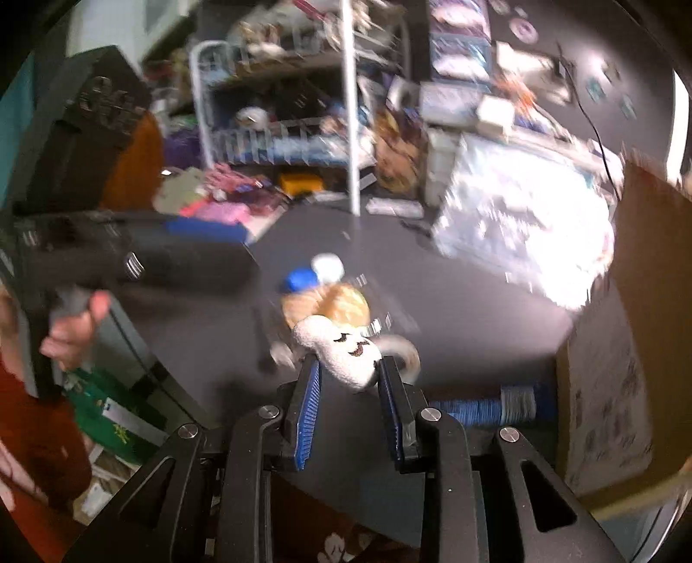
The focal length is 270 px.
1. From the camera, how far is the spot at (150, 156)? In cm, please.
25.7
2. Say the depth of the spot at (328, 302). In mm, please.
225
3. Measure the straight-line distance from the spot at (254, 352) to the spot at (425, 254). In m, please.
0.217
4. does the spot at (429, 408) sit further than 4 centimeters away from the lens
yes
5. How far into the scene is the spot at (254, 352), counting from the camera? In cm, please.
21.2
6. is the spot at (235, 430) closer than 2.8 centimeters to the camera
no
